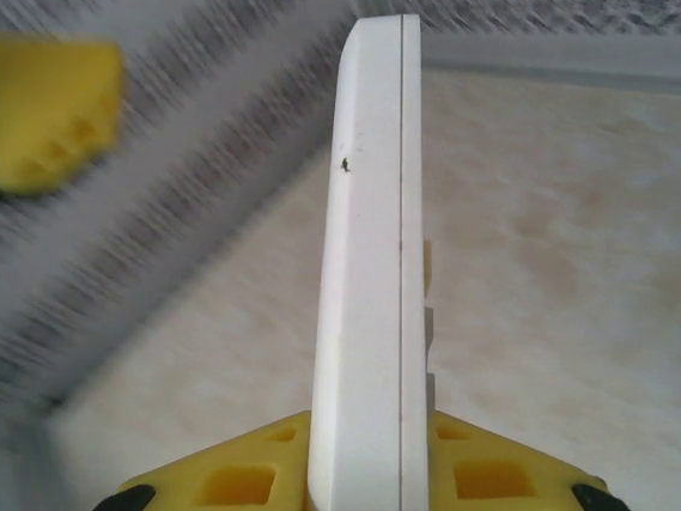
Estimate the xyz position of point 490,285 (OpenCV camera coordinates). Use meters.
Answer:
(0.136, 0.027, 0.425)

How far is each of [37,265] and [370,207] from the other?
63.0cm

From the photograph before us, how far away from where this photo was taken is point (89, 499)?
1.615ft

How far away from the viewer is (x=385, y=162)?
76 millimetres

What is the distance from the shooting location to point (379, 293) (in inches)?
2.63

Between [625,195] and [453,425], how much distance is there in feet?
1.377

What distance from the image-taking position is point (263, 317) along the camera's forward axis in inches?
21.27

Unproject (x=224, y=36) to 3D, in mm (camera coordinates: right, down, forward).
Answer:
(-152, -288, 621)

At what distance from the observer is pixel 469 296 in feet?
1.407

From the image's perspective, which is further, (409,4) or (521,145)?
(409,4)

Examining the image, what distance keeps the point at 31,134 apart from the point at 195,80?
49.7cm

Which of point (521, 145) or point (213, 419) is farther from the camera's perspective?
point (521, 145)

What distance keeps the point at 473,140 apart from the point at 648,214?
0.222 metres

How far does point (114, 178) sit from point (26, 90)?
468 mm

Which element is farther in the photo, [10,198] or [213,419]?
[213,419]

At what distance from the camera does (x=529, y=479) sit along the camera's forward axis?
0.210 feet

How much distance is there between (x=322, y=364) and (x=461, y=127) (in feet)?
1.878

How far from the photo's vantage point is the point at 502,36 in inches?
24.22

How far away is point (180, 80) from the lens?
1.995 ft

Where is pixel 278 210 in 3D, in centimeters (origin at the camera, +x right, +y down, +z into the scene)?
(-8.7, -6.4, 66.4)

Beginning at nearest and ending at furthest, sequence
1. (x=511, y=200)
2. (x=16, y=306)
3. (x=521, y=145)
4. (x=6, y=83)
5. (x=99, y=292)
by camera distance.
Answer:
(x=6, y=83) → (x=511, y=200) → (x=521, y=145) → (x=16, y=306) → (x=99, y=292)

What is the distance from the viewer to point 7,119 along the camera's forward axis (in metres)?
0.168

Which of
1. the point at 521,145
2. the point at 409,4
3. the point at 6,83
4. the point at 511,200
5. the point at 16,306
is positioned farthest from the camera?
the point at 409,4
